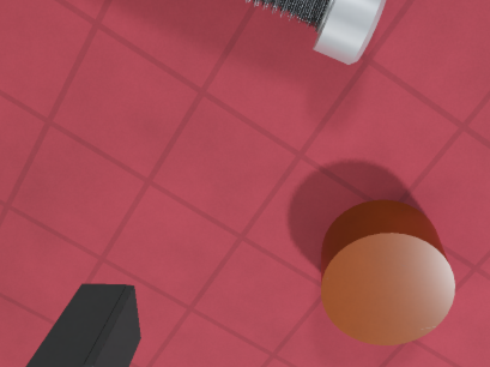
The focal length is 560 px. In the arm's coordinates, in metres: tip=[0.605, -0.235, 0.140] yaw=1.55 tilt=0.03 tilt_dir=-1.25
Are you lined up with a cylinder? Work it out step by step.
Cylinder: at (385, 274)
Spot straight below the gripper: (339, 107)
Offset right in the picture ≈ 0.020 m
Offset up in the picture ≈ -0.061 m
Picture right, in the arm's axes = (cos(yaw), sin(yaw)) = (cos(1.55), sin(1.55)) = (0.021, 1.000)
Picture up, in the arm's axes = (-sin(yaw), cos(yaw)) = (-1.000, 0.021)
Move = offset right × picture right + offset up × picture up = 0.020 × (0.021, 1.000) + (-0.061) × (-1.000, 0.021) = (0.061, 0.019) m
New position = tip + move = (0.605, -0.235) + (0.061, 0.019) = (0.666, -0.216) m
Distance to move = √(0.061² + 0.019²) = 0.064 m
Lined up (within 0.02 m)? 0.064 ≥ 0.02, so no
